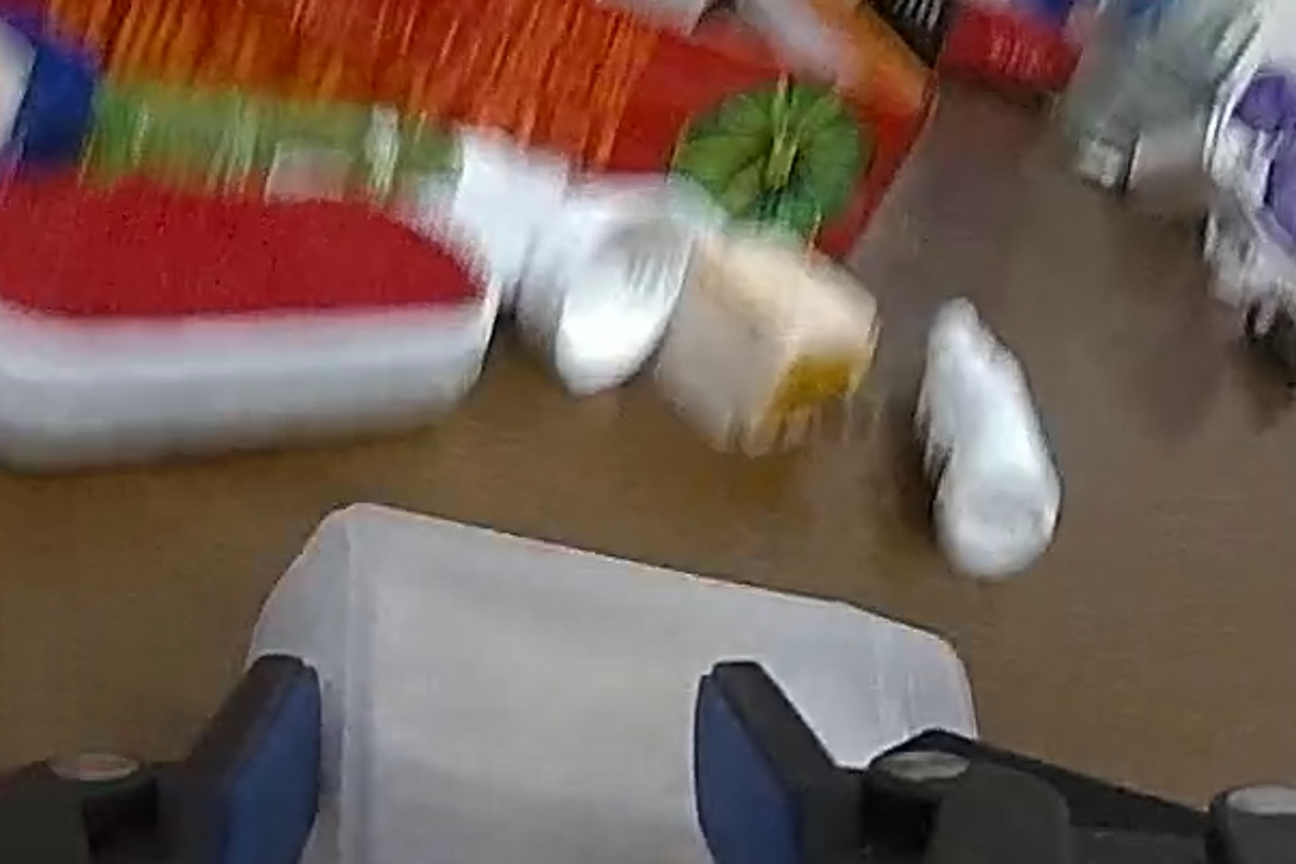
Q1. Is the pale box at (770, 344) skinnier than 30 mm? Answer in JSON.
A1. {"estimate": false}

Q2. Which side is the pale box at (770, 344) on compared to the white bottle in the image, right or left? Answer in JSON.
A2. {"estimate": "left"}

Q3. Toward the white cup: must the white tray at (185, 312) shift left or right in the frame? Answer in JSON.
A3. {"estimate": "right"}

